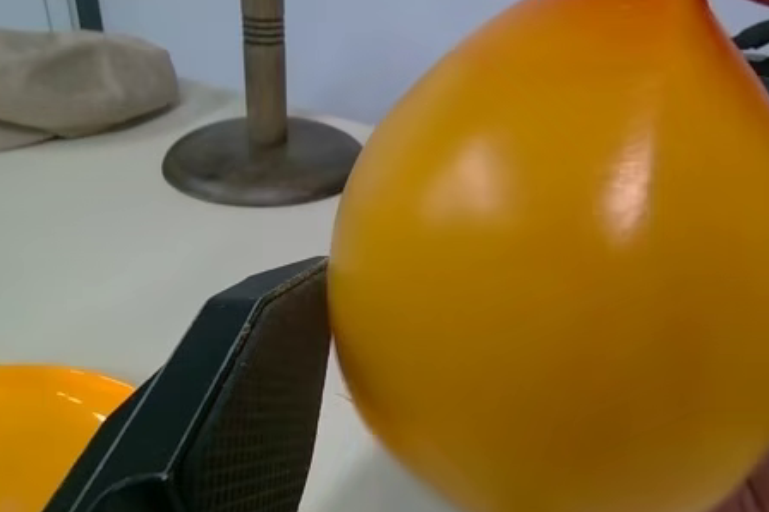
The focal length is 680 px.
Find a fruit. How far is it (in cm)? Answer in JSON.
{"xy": [577, 244], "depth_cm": 7.6}
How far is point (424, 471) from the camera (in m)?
0.093
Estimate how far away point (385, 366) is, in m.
0.086
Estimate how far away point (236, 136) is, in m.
0.556
